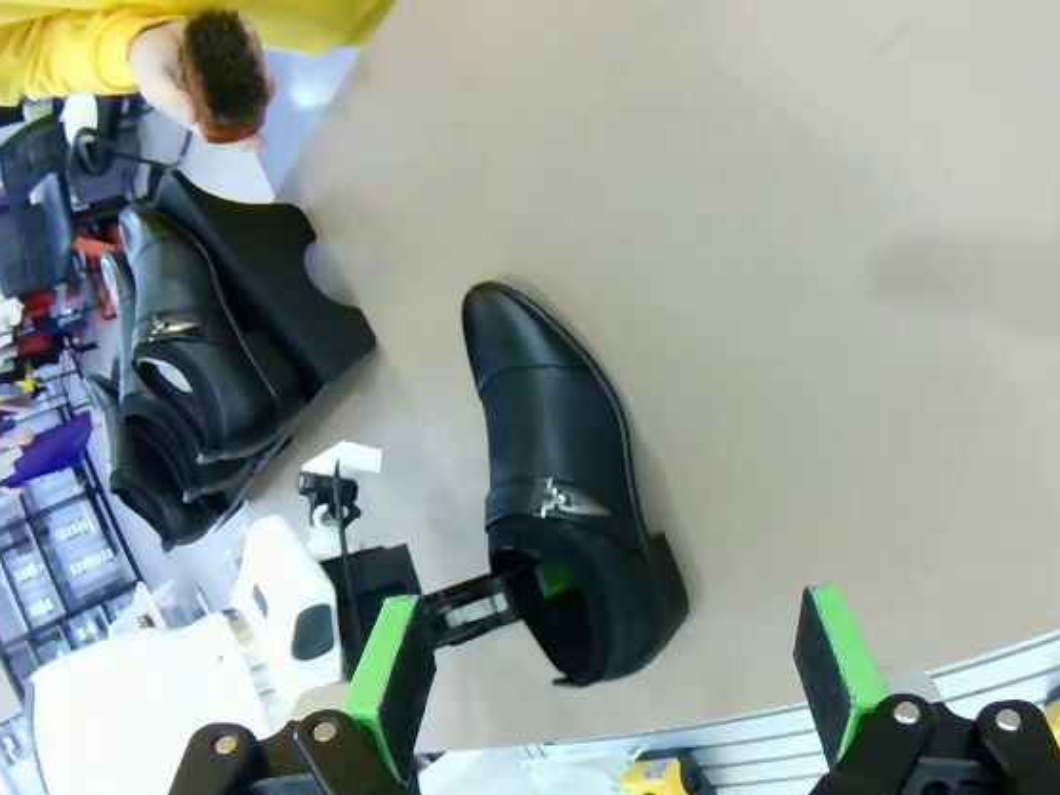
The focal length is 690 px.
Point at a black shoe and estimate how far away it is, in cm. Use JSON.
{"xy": [601, 601], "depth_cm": 41.2}
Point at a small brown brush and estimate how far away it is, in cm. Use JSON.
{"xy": [220, 54], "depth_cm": 41.5}
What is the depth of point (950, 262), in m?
0.312
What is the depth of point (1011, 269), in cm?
29.5
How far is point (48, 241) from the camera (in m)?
2.558
